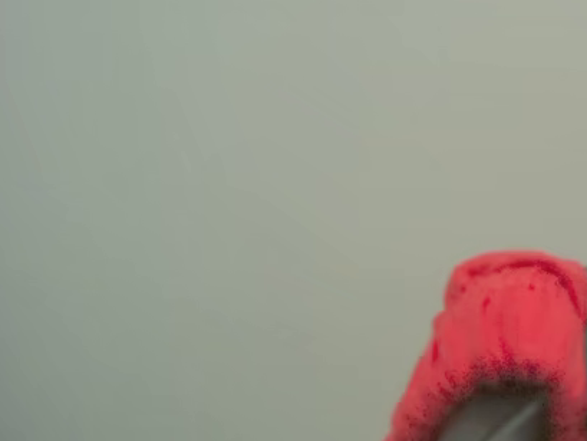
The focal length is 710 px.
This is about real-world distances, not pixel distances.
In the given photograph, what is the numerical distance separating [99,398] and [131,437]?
0.176 feet

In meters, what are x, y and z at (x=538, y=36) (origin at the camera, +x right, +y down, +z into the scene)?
(0.187, -0.148, 0.541)

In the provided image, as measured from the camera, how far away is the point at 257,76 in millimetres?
665

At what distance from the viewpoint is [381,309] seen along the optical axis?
2.212ft

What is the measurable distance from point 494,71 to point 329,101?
14.8cm

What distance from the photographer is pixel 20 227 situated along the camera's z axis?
83.5 cm

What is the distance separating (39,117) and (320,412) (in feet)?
1.261

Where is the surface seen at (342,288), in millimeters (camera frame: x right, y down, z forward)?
(45, 62, 687)

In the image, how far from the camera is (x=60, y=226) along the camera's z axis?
81.1 cm

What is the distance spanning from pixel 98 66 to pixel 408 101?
289 mm

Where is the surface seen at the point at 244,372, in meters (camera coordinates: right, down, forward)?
(-0.047, 0.155, 0.765)

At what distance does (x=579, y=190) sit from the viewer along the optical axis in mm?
559

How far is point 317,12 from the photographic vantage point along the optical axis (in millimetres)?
620

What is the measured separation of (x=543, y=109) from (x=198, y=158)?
32.2cm

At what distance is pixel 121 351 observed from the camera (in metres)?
0.827

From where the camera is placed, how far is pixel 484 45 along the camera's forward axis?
1.848 feet

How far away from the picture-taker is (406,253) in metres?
0.647

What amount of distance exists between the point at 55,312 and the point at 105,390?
0.315 ft
